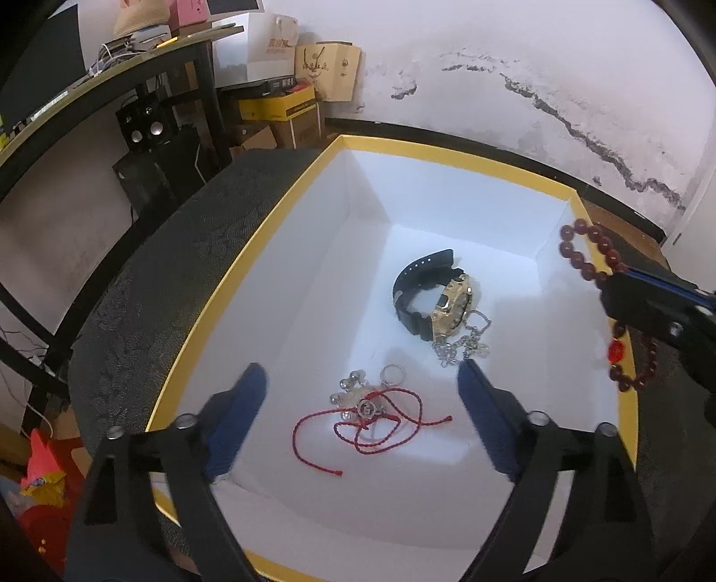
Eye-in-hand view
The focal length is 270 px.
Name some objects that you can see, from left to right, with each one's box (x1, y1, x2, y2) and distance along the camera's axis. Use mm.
- black speaker: [113, 126, 216, 215]; 679 mm
- white box yellow rim: [145, 135, 638, 582]; 94 mm
- white box: [148, 136, 637, 582]; 248 mm
- cardboard box: [230, 125, 277, 158]; 953 mm
- yellow box: [239, 86, 316, 121]; 928 mm
- cardboard box: [270, 104, 323, 149]; 1146 mm
- cardboard box: [295, 42, 361, 102]; 1031 mm
- black gold wristwatch: [392, 249, 472, 342]; 245 mm
- silver chain: [432, 310, 492, 367]; 218 mm

